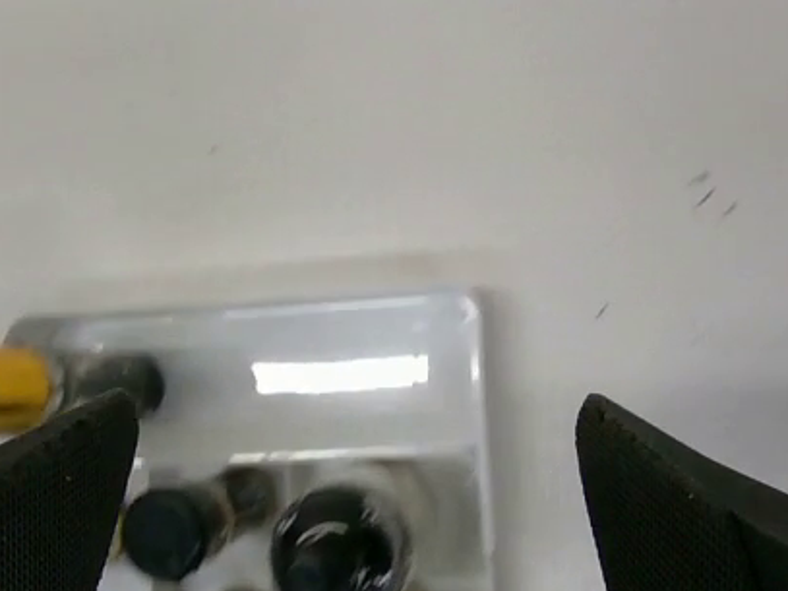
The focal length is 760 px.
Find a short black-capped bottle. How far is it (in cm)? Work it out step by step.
Position in the image: (347, 539)
Edges: (309, 492), (403, 587)
Size in pixels = sqrt((403 - 309)**2 + (587 - 492)**2) = 134 px
Real size ~ 5.5 cm
Depth = focal length * real size / size in pixels = 760 * 5.5 / 134 = 31.2 cm
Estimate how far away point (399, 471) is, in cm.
41.9
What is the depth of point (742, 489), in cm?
9.5
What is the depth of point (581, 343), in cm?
41.1
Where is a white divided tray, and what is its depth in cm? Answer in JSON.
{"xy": [299, 390], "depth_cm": 43.5}
